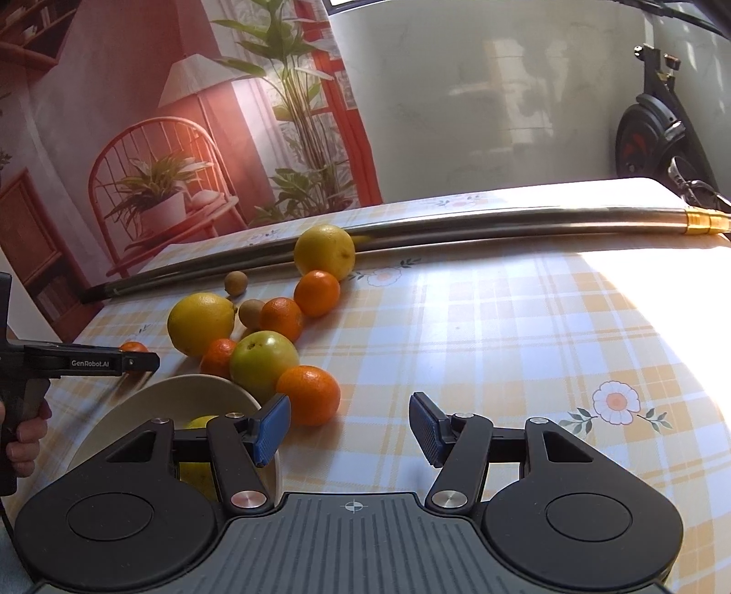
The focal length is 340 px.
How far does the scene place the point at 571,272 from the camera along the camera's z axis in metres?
0.234

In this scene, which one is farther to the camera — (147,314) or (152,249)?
(152,249)

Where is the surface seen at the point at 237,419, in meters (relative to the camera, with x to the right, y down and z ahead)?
(-0.034, 0.031, 0.097)

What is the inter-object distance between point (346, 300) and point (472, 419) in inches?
8.31

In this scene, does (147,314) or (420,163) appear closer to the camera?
(147,314)

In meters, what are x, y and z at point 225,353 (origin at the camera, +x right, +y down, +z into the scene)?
(-0.089, 0.025, 0.233)

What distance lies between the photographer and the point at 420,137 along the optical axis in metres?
1.192

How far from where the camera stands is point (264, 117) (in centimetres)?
88.2

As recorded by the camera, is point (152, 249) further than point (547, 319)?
Yes

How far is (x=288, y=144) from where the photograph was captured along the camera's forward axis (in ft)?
3.147

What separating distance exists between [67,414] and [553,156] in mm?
1607

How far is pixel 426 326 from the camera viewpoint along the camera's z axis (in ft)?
0.796

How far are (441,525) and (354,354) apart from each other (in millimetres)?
192

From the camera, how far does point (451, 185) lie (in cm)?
129.5

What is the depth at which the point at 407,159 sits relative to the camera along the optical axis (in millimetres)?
1260

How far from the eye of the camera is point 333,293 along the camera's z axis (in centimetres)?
27.9

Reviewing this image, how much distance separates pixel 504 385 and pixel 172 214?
0.979 metres

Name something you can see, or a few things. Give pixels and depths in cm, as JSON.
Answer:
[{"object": "bowl", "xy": [151, 402], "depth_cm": 22.9}]
